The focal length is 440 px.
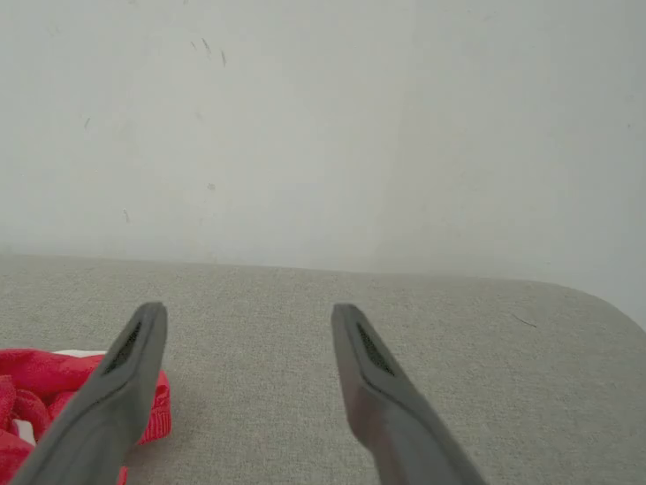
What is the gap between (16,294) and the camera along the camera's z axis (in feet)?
1.198

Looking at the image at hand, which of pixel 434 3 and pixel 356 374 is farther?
pixel 434 3

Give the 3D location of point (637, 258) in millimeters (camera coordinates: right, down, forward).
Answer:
(381, 22, 584)

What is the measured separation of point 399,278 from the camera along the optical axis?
460 millimetres

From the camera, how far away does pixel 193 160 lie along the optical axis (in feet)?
1.768

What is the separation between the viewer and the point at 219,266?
1.491ft

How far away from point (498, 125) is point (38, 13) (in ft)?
1.721

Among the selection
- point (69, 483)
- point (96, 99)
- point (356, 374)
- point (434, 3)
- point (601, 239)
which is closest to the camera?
point (69, 483)

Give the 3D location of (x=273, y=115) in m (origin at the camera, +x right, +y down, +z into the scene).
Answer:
(-0.059, -0.146, 0.515)

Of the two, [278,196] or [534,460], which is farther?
[278,196]

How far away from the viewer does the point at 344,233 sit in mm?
579

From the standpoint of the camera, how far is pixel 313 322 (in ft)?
1.187

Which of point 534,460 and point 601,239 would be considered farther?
point 601,239

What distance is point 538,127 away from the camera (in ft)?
1.702

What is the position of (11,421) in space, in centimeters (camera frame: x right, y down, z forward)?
(-14.7, 8.4, 17.6)

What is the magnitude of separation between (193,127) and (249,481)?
41.9 centimetres

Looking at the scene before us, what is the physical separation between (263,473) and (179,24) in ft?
1.496

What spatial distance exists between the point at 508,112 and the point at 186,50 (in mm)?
355

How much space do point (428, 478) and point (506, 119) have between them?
20.13 inches

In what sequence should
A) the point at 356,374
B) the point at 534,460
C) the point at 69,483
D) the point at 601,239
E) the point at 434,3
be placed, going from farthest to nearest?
the point at 601,239, the point at 434,3, the point at 534,460, the point at 356,374, the point at 69,483

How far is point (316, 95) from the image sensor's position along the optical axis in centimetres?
50.6

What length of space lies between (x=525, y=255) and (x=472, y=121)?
0.186 meters

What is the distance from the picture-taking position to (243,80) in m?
0.498
